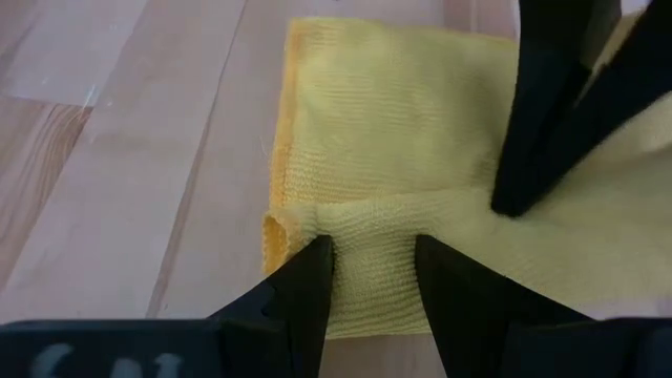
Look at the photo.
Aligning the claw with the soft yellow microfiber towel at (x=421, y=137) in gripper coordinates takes 0.8 inches to the right and 1.3 inches up.
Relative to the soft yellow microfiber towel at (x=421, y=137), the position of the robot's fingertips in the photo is lower.
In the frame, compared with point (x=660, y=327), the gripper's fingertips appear higher.
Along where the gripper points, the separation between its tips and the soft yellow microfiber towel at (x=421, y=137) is 1.1 inches.
